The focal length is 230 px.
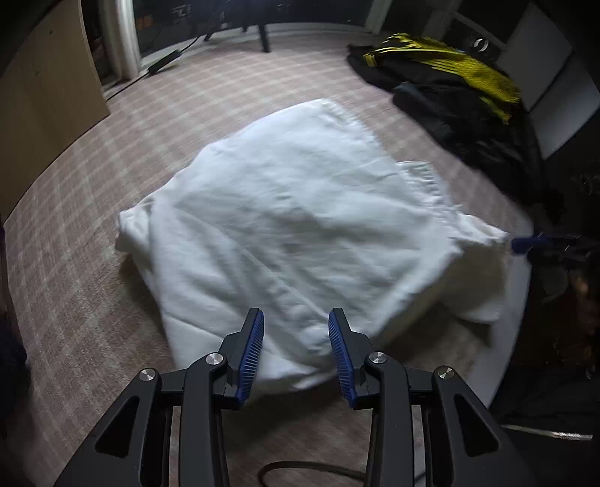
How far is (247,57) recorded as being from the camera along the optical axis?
324mm

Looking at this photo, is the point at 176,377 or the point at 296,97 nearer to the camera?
the point at 176,377

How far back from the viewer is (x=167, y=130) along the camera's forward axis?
224 mm

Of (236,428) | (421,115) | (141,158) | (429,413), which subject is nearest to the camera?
(429,413)

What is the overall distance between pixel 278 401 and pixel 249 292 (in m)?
0.083

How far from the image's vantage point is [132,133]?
21.5 cm

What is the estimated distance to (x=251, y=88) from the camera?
274 millimetres

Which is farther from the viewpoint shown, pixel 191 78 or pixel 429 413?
pixel 191 78

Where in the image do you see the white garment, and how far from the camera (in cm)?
(300, 224), 14.6 cm

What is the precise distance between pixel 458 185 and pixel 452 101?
0.182 m

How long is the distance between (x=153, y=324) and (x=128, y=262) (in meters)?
0.059

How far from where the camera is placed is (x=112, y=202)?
0.572ft

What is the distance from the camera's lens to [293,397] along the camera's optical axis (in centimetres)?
14.0

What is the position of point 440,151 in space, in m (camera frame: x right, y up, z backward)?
(0.216, 0.153, -0.277)

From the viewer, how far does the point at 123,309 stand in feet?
0.465

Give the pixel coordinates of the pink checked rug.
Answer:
(93, 262)

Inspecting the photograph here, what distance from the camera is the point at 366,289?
140mm

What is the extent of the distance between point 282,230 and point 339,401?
0.130m

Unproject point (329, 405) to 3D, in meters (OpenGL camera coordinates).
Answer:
(0.023, -0.111, -0.141)
